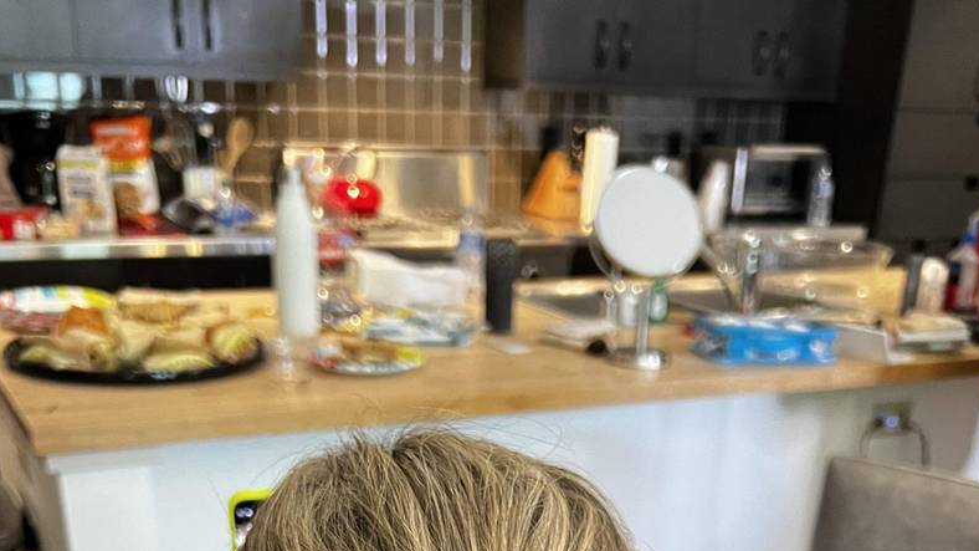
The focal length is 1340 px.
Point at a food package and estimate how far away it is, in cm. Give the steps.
Position in the image: (129, 166)
Opposite edges: (118, 118), (143, 222)
Apparent size = sqrt((143 - 118)^2 + (222 - 118)^2) = 107 px
Physical size: about 27.3 cm
Distance from the camera = focal length * physical size / apparent size = 1340 * 27.3 / 107 = 341.9 cm
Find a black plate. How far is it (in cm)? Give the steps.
Position in the image: (126, 375)
Opposite edges: (11, 370), (252, 367)
Apparent size = sqrt((252 - 11)^2 + (370 - 367)^2) = 241 px
Physical size: about 35.6 cm
Distance from the camera = focal length * physical size / apparent size = 1340 * 35.6 / 241 = 197.9 cm
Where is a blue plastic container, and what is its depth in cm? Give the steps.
Position in the image: (763, 341)
Opposite edges: (696, 337), (833, 345)
Apparent size = sqrt((833 - 696)^2 + (345 - 337)^2) = 137 px
Physical size: about 22.7 cm
Distance from the camera = focal length * physical size / apparent size = 1340 * 22.7 / 137 = 222.0 cm
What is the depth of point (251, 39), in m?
3.433
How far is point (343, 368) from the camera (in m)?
2.026
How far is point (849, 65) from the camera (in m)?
4.150
